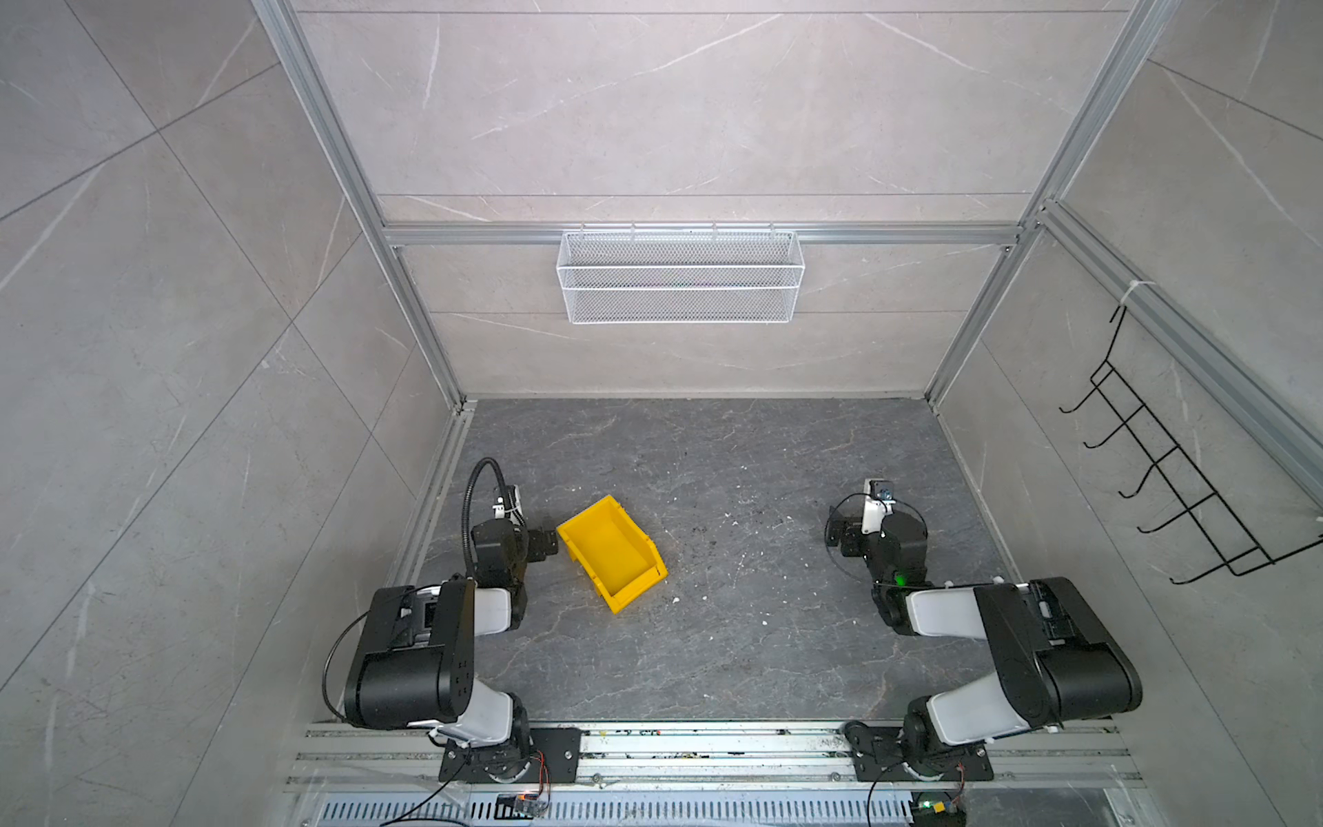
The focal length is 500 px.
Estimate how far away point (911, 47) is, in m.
0.74
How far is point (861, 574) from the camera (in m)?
0.94
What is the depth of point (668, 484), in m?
1.07
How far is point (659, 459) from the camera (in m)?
1.12
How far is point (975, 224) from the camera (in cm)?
93.6
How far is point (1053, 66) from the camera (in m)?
0.76
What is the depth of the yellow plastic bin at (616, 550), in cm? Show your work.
True size ≈ 19.0 cm
Edges: (586, 508), (646, 592)
Size in pixels = sqrt((646 - 586)^2 + (592 - 508)^2) = 103 px
Depth = focal length * true size / size in pixels = 500 * 19.0 / 103 = 92.2 cm
